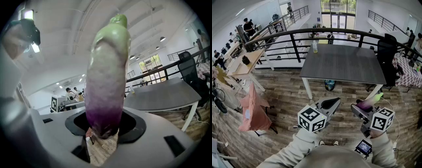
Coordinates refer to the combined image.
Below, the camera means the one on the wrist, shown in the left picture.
1. please estimate depth for the surface at (151,89)
In meters, please.
0.78 m
2. What's the camera's distance to the surface at (77,51) in meters?
2.26 m
3. Tell me: the surface at (137,49) or the surface at (92,40), which is nearer the camera?
the surface at (92,40)
4. In the actual world, the surface at (77,51) is how far from the surface at (136,74) in meters?
7.79 m
5. Given the surface at (77,49) and the surface at (136,74), return the one farther from the camera.
the surface at (136,74)
6. What distance separates the surface at (131,38) from the camera in meters?
3.20 m
7. The surface at (77,49) and the surface at (92,40): distance in meters?
0.97 m
